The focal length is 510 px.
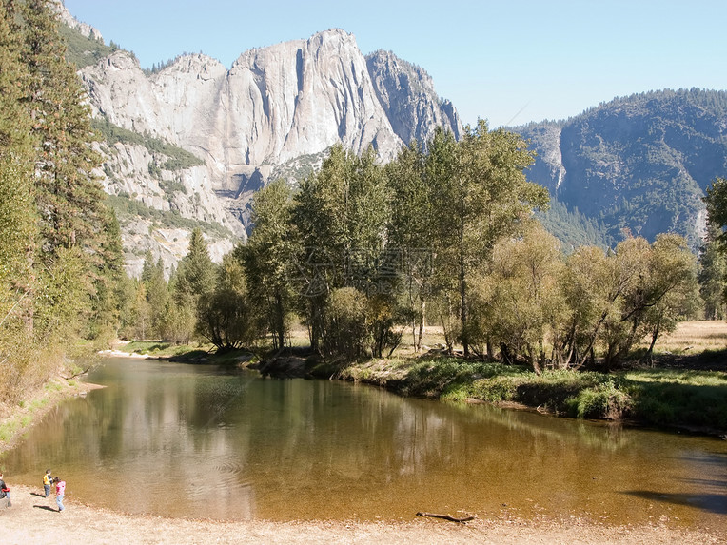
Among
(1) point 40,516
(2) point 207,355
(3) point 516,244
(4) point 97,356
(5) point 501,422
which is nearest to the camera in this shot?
(1) point 40,516

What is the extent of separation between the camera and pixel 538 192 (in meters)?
44.5

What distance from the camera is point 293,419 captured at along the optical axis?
29597 millimetres

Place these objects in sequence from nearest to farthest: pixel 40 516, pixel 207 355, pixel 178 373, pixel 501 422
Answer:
pixel 40 516, pixel 501 422, pixel 178 373, pixel 207 355

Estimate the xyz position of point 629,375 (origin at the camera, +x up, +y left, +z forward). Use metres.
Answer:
(-6.43, -16.64, 32.34)

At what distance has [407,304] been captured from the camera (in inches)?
1921

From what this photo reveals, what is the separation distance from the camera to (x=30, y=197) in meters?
26.3

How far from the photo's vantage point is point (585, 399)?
28.6 metres

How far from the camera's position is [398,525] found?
13954mm

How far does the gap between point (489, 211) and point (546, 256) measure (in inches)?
258

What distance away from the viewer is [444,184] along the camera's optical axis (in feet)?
142

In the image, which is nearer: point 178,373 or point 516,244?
point 516,244

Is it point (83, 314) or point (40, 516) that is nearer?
point (40, 516)

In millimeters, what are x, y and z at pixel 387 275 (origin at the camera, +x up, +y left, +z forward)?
(-261, -2286, 48550)

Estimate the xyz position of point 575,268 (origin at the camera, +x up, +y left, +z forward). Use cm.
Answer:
(27, -1448, 3533)

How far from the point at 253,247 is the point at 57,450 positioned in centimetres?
3938

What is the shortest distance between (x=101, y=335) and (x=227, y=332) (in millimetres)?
27174

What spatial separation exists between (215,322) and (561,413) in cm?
5448

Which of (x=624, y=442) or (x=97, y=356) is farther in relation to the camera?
(x=97, y=356)

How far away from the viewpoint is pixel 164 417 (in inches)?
1230

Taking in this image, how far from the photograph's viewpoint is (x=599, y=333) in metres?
36.4

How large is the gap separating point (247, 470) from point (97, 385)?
3204cm

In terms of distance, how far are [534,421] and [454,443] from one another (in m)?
6.83
